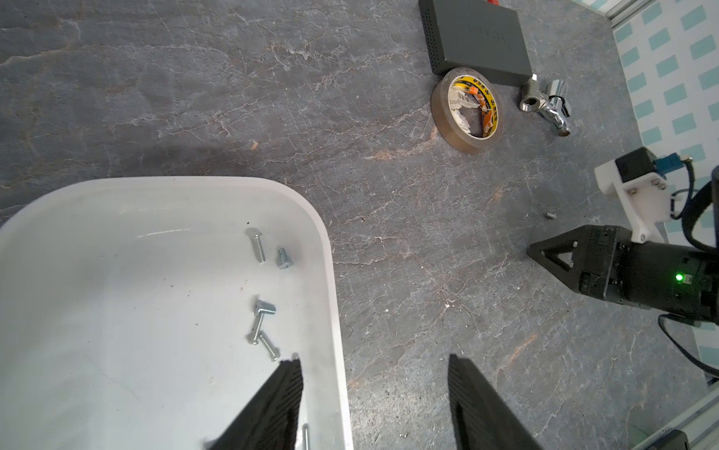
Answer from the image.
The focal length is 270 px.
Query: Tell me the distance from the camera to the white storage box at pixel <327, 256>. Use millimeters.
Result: 182 millimetres
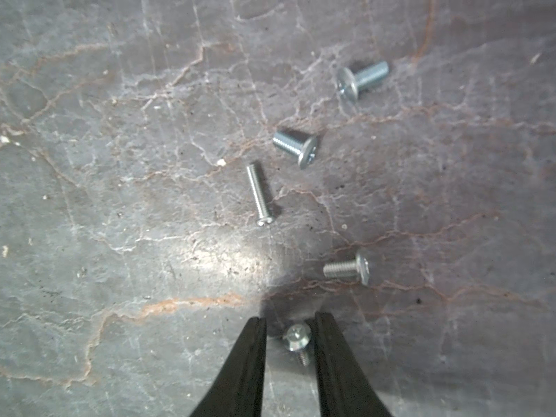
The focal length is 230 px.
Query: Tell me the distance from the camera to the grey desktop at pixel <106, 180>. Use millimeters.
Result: 109 millimetres
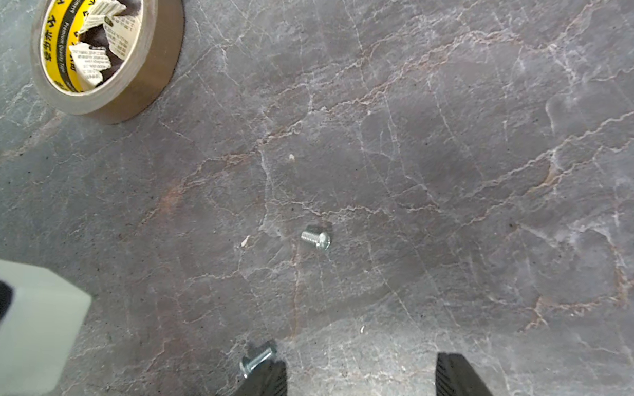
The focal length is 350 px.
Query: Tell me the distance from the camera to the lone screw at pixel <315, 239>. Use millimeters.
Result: 167 millimetres
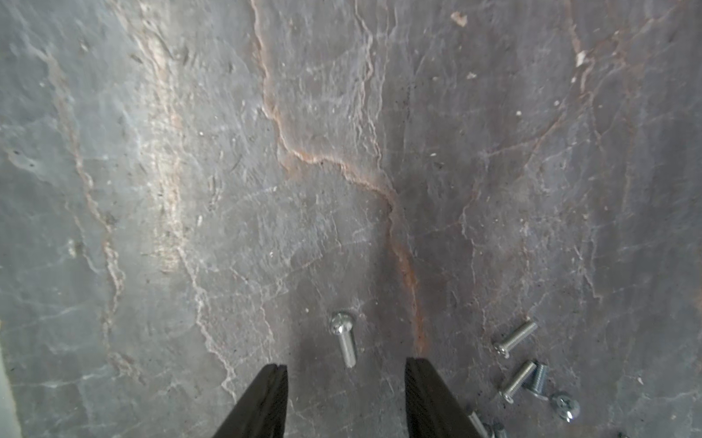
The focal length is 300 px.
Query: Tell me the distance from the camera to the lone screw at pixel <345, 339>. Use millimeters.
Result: 131 millimetres
